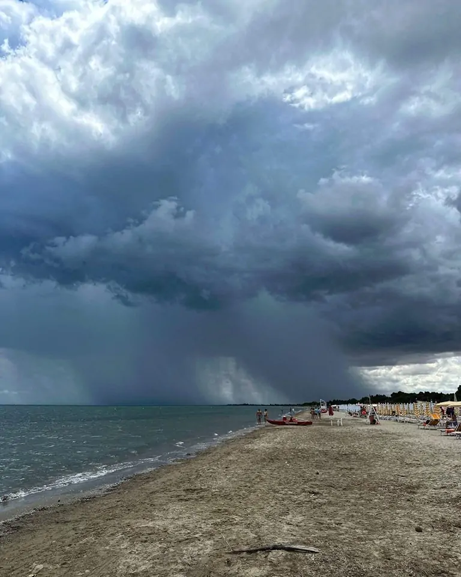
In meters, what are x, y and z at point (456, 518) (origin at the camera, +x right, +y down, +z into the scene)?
(5.16, 5.24, 9.49)

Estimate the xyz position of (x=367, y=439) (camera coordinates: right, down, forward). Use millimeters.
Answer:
(9735, 10719, 29625)

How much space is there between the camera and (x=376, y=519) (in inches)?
379

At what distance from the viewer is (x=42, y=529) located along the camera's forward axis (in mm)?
12320

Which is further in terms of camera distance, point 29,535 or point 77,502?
point 77,502

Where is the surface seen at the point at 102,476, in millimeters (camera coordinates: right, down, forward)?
(-6964, 10274, 22688)

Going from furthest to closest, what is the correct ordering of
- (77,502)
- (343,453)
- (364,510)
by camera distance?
1. (343,453)
2. (77,502)
3. (364,510)

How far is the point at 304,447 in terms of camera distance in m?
25.9

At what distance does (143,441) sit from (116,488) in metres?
27.2

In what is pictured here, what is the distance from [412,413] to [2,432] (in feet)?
216

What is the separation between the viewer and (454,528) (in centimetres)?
877

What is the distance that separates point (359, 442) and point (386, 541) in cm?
2100

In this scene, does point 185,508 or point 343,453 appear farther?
point 343,453

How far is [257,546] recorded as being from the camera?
8148 mm

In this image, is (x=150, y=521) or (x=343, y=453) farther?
(x=343, y=453)

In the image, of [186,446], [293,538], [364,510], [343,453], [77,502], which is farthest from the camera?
[186,446]

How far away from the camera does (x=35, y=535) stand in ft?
38.2

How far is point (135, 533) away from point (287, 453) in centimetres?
1477

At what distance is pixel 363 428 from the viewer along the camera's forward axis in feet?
136

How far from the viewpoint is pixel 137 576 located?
7383mm

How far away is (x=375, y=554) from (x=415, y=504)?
4.06m

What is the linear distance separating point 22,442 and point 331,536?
158 feet

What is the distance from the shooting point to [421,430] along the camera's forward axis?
37250 mm
